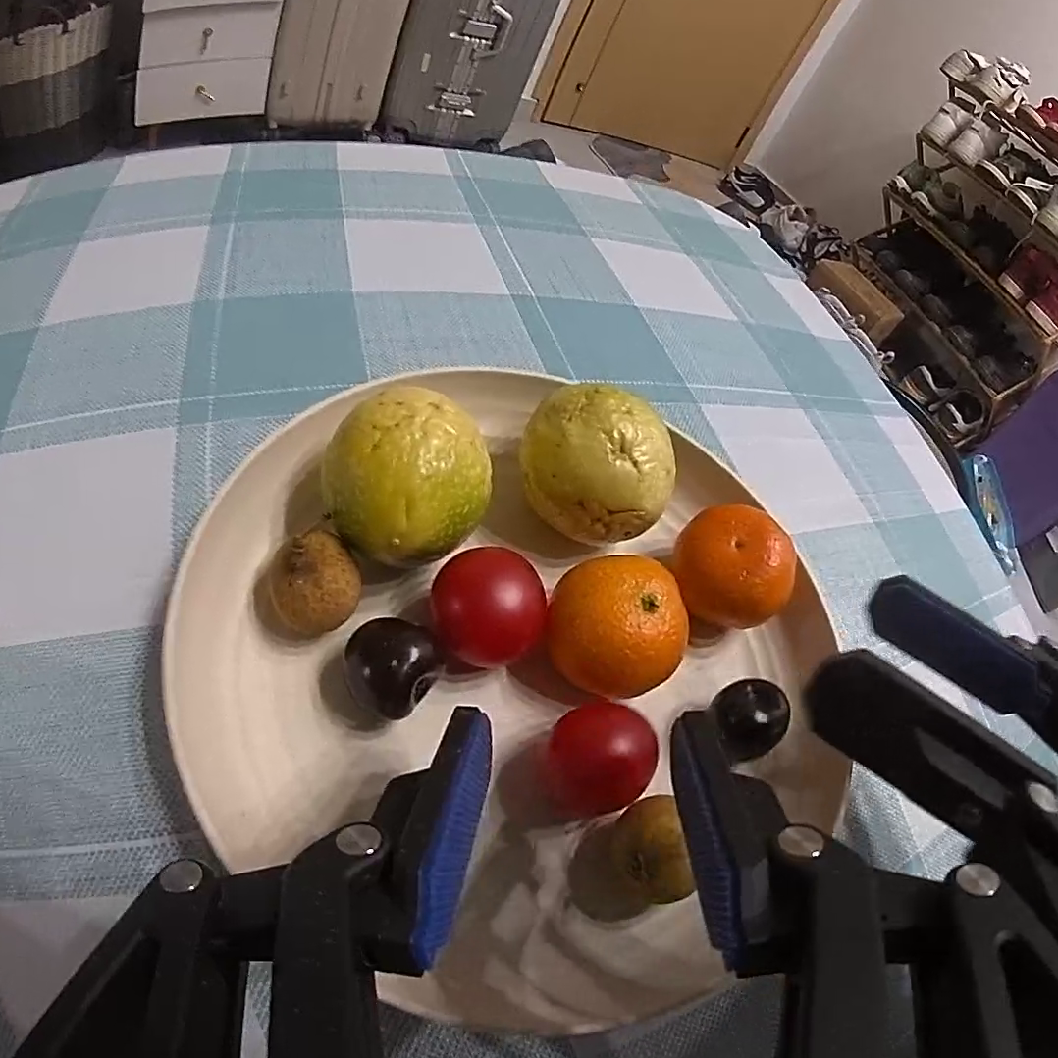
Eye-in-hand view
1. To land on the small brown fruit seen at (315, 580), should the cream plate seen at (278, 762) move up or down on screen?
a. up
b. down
a. up
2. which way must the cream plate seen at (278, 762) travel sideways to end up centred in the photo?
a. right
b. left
a. right
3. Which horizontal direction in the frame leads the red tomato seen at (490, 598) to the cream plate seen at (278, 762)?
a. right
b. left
b. left
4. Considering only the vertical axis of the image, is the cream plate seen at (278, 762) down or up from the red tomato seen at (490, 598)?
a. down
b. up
a. down
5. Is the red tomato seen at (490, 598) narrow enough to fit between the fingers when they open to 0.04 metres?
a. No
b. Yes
b. Yes
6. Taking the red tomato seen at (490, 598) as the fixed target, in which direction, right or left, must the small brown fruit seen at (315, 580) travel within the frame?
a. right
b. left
a. right
